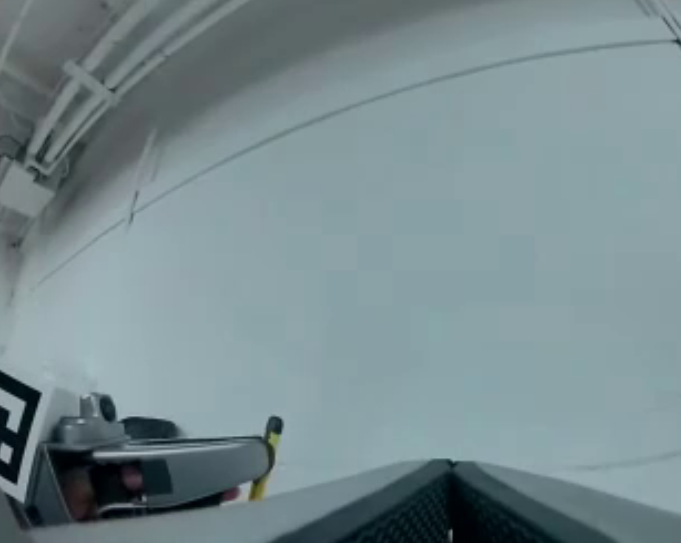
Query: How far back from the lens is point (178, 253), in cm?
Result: 141.7 centimetres.
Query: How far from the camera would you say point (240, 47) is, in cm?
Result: 179.6 centimetres.
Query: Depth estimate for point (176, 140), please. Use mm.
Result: 1831 millimetres.
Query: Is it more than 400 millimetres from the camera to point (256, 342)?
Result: Yep.
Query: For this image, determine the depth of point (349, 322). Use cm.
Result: 84.5 centimetres.
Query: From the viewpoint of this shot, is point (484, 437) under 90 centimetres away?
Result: Yep.
